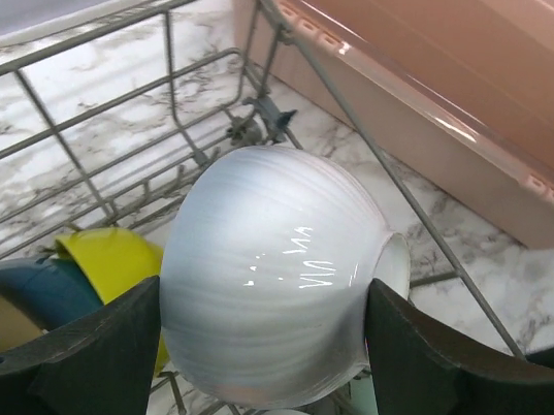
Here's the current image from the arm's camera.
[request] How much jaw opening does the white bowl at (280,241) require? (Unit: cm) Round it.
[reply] Something like 8 centimeters.
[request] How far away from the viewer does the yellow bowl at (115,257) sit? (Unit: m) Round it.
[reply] That's 0.24 meters.
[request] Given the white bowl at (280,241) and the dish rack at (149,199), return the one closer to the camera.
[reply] The white bowl is closer.
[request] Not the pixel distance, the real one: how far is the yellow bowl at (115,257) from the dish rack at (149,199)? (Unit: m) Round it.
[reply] I get 0.14 meters.
